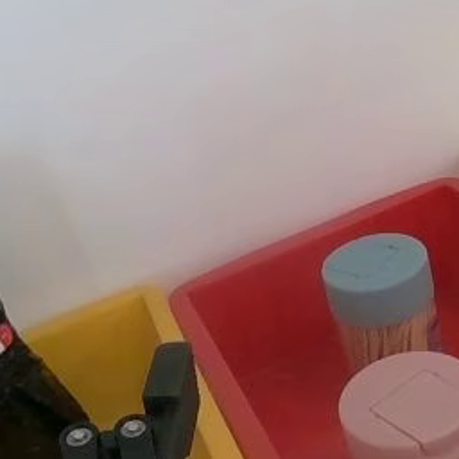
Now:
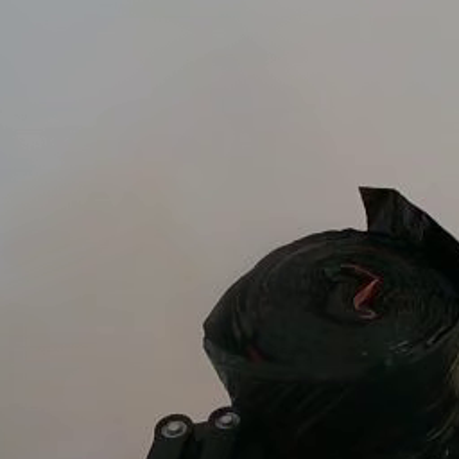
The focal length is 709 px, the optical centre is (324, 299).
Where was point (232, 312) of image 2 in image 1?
moved
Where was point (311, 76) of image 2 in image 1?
out of view
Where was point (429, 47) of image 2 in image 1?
out of view
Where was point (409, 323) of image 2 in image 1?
moved
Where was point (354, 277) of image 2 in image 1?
moved
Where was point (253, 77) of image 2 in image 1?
out of view
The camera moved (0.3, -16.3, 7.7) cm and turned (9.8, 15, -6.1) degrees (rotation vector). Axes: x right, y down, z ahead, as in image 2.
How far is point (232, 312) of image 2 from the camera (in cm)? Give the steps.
Same point in image 1: it moved, so can't triangulate
Depth ≈ 15.1 cm
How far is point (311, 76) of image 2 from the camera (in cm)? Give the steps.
Same point in image 1: out of view, so can't triangulate
Depth ≈ 29.2 cm
